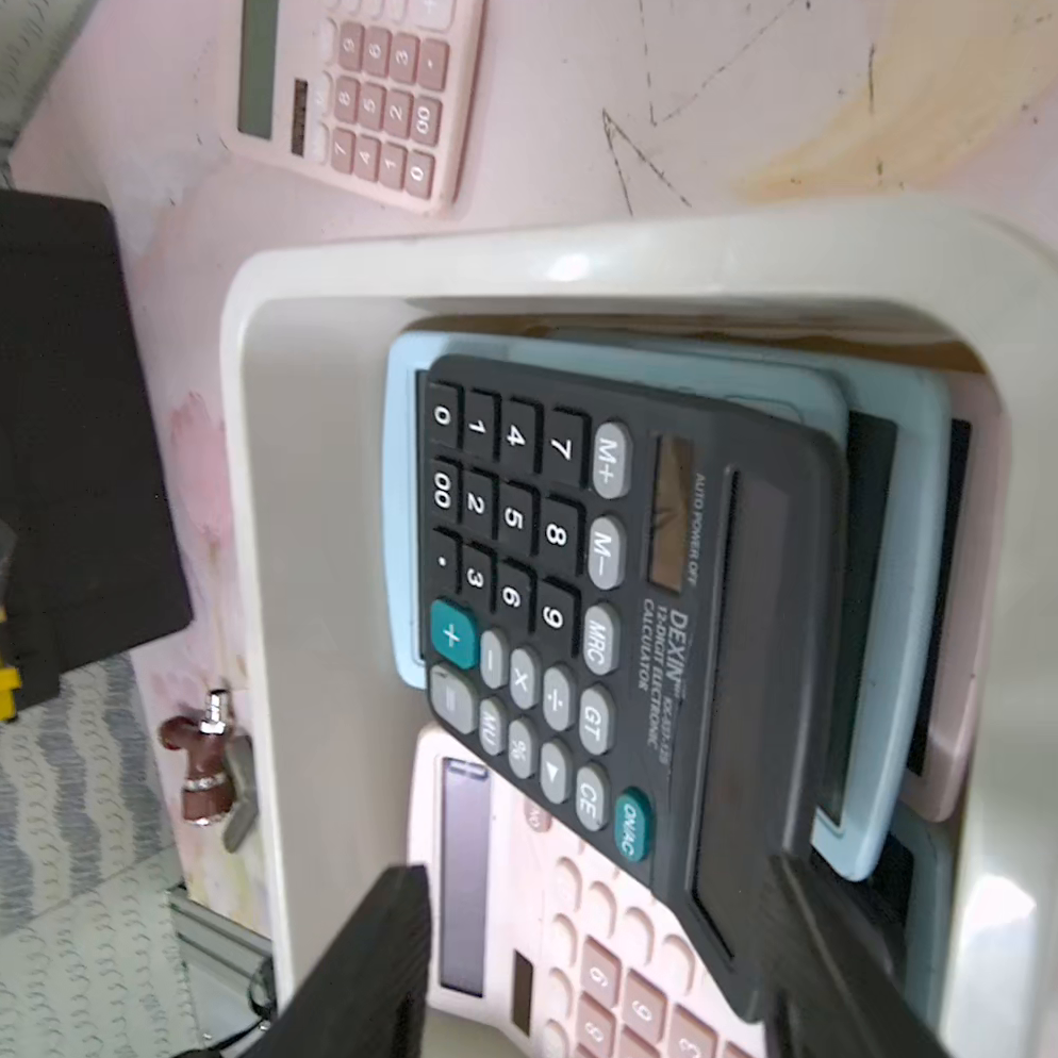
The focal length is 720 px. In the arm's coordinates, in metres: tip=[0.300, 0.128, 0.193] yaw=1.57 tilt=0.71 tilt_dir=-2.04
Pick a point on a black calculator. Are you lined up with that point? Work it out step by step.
Black calculator: pixel (567, 576)
Spot straight below the gripper: (772, 723)
Error right in the image ≈ -0.064 m
Error up in the image ≈ 0.014 m
Image right, in the arm's axes = (cos(yaw), sin(yaw)) = (cos(1.57), sin(1.57)) = (0.001, 1.000)
Image up, in the arm's axes = (-sin(yaw), cos(yaw)) = (-1.000, 0.001)
Move = error right * image right + error up * image up = -0.064 * (0.001, 1.000) + 0.014 * (-1.000, 0.001) = (-0.014, -0.064) m
New position = tip + move = (0.300, 0.128) + (-0.014, -0.064) = (0.286, 0.064) m
Distance to move = sqrt((-0.014)^2 + (-0.064)^2) = 0.066 m
Lined up (within 0.02 m)? 0.066 >= 0.02, so no
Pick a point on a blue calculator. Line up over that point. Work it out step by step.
Blue calculator: pixel (921, 595)
Spot straight below the gripper: (772, 723)
Error right in the image ≈ 0.018 m
Error up in the image ≈ 0.020 m
Image right, in the arm's axes = (cos(yaw), sin(yaw)) = (cos(1.57), sin(1.57)) = (0.001, 1.000)
Image up, in the arm's axes = (-sin(yaw), cos(yaw)) = (-1.000, 0.001)
Move = error right * image right + error up * image up = 0.018 * (0.001, 1.000) + 0.020 * (-1.000, 0.001) = (-0.020, 0.018) m
New position = tip + move = (0.300, 0.128) + (-0.020, 0.018) = (0.280, 0.146) m
Distance to move = sqrt((-0.020)^2 + 0.018^2) = 0.027 m
Already lined up (within 0.02 m)? 0.027 >= 0.02, so no
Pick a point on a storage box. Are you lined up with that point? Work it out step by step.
Storage box: pixel (676, 250)
Spot straight below the gripper: (772, 723)
Error right in the image ≈ -0.010 m
Error up in the image ≈ 0.083 m
Image right, in the arm's axes = (cos(yaw), sin(yaw)) = (cos(1.57), sin(1.57)) = (0.001, 1.000)
Image up, in the arm's axes = (-sin(yaw), cos(yaw)) = (-1.000, 0.001)
Move = error right * image right + error up * image up = -0.010 * (0.001, 1.000) + 0.083 * (-1.000, 0.001) = (-0.083, -0.010) m
New position = tip + move = (0.300, 0.128) + (-0.083, -0.010) = (0.217, 0.118) m
Distance to move = sqrt((-0.083)^2 + (-0.010)^2) = 0.084 m
Lined up (within 0.02 m)? 0.084 >= 0.02, so no
